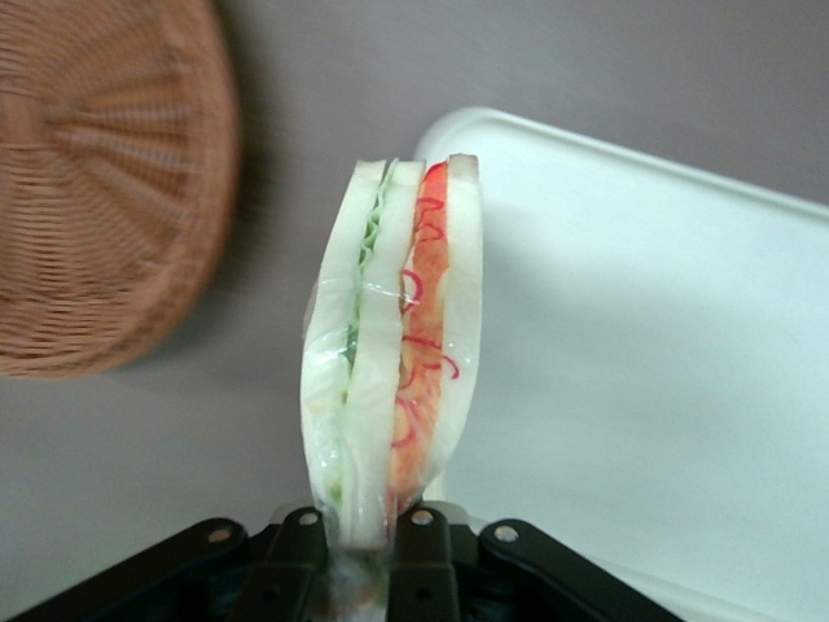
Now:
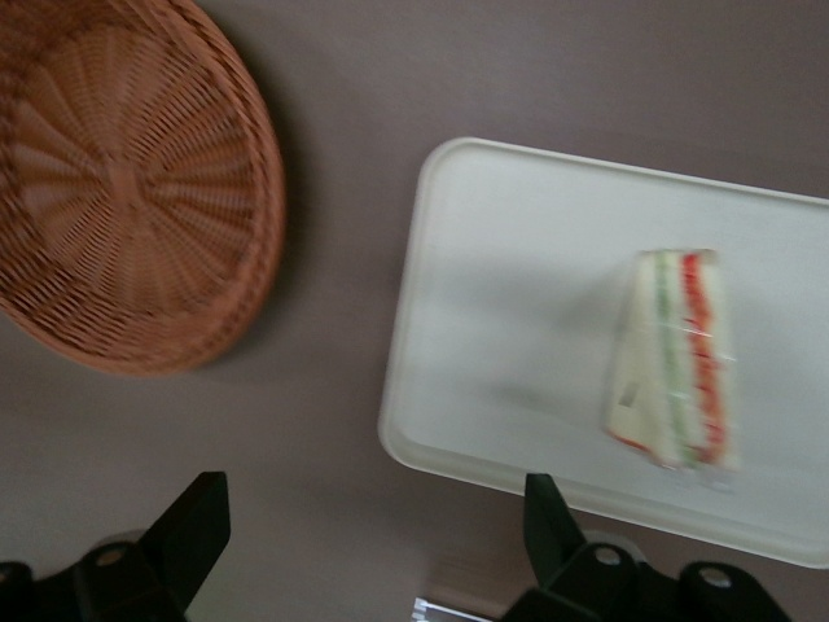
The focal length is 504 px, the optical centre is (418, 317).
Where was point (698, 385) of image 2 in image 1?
moved
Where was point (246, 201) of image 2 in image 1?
[186, 162]
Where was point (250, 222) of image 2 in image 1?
[189, 191]
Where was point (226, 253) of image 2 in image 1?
[155, 228]
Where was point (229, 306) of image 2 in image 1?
[155, 298]
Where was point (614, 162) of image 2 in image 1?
[664, 159]
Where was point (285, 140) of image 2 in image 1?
[244, 87]
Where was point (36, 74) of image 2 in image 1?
out of view
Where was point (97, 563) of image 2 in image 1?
on the gripper
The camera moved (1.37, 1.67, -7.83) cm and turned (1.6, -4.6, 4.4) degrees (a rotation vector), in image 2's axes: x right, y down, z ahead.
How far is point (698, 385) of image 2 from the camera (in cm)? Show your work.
Same point in image 1: it moved, so can't triangulate
Depth by eye ≈ 32.0 cm
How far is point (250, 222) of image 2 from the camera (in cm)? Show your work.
Same point in image 1: (189, 191)
Lens distortion: small
With the camera's turn undone = (189, 191) rotated by (-1.6, 4.6, -4.4) degrees = (229, 225)
Shift in x = 229 - 250 = -21 px
Pixels from centre = 229 - 418 = -189 px
Depth = (focal length × move right - pixels from centre × move ahead) / shift = (504 × 1.37 - (-189) × (-7.83)) / (-21) = (690.48 - 1479.87) / (-21) = -789.39 / (-21) = 37.6 cm
